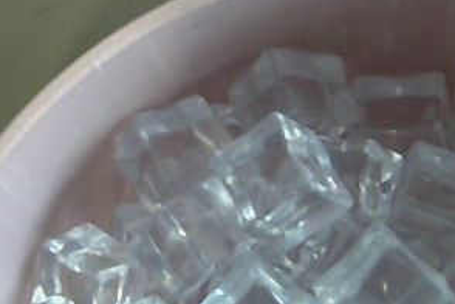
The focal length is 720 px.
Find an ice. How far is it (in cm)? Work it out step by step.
Position in the image: (297, 84)
Opposite edges: (231, 85), (351, 95)
Span in pixels = sqrt((351 - 231)**2 + (95 - 85)**2) = 120 px
Actual span ~ 3.1 cm
Depth = focal length * actual span / span in pixels = 720 * 3.1 / 120 = 18.6 cm
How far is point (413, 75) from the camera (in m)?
0.186
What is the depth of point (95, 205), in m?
0.197
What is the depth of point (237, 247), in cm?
17.6
